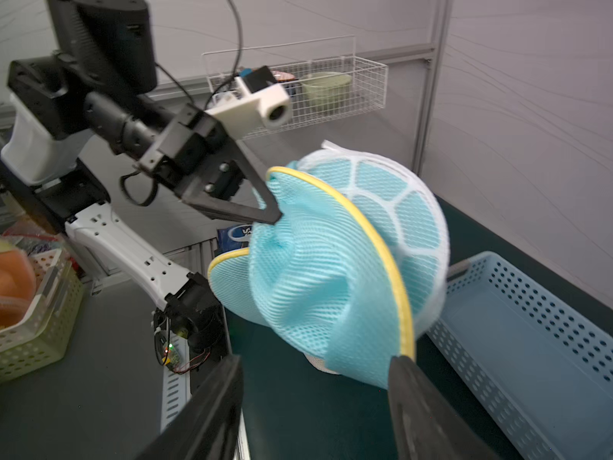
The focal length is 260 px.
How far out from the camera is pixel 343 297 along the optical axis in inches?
7.60

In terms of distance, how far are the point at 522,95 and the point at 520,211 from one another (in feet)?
0.848

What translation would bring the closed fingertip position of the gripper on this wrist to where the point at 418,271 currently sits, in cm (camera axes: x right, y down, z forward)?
(8.0, -2.0, 9.2)

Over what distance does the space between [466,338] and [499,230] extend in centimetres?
37.6

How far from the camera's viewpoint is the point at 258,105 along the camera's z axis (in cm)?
24.0

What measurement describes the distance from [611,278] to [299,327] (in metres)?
0.714

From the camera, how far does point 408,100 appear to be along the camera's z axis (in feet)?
2.595

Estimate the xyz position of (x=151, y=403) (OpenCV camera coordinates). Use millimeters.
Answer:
(-271, 281, 465)

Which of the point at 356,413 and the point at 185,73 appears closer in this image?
the point at 356,413

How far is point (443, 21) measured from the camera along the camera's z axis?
2.152 ft

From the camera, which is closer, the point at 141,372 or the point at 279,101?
the point at 279,101

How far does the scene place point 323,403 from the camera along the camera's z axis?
436 mm

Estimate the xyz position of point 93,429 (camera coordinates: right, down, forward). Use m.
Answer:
(-0.353, 0.307, 0.445)

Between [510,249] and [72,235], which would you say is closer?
[72,235]

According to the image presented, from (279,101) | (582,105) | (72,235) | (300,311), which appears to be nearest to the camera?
(300,311)

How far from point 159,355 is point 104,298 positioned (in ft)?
0.898

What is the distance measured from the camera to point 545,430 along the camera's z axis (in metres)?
0.376

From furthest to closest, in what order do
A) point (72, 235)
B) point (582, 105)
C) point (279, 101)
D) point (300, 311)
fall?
point (582, 105)
point (72, 235)
point (279, 101)
point (300, 311)

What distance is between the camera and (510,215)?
0.670 metres

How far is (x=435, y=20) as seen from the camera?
26.25 inches

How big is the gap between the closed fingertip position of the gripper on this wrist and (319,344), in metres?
0.111

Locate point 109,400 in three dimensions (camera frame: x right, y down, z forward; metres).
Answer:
(-0.351, 0.282, 0.477)

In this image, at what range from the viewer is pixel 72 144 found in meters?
0.333

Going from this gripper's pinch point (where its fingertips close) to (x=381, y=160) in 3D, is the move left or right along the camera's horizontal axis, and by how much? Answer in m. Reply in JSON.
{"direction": "right", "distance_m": 0.060}

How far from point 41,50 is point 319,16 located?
1.771ft

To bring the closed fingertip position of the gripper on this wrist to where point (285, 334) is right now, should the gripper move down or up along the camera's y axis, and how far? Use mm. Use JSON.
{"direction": "down", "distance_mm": 32}

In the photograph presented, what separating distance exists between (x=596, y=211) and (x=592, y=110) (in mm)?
188
